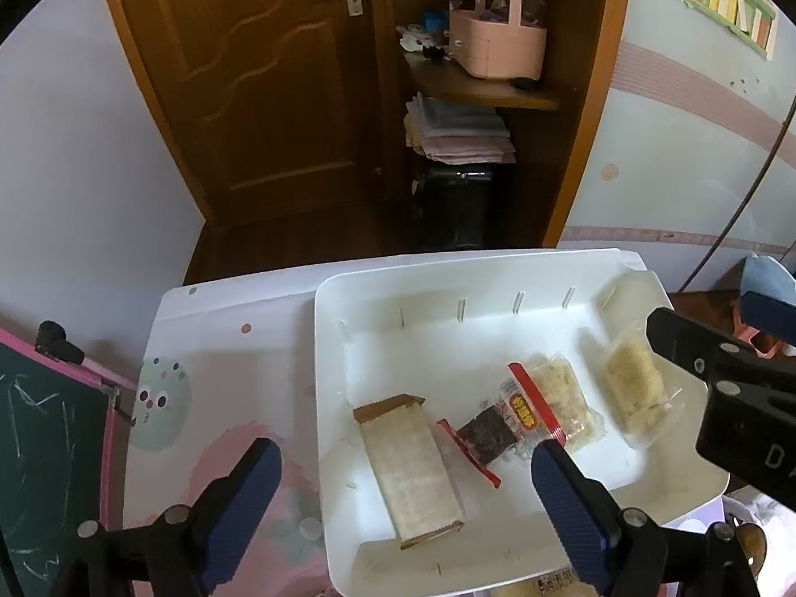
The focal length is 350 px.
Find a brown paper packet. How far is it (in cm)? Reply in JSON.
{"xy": [410, 476], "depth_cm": 27.4}
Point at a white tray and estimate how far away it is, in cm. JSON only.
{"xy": [342, 304], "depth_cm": 30.1}
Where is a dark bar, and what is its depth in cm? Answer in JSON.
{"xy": [484, 433], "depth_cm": 27.6}
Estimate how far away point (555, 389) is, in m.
0.279
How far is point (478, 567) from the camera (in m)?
0.224
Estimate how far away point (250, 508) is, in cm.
8.8
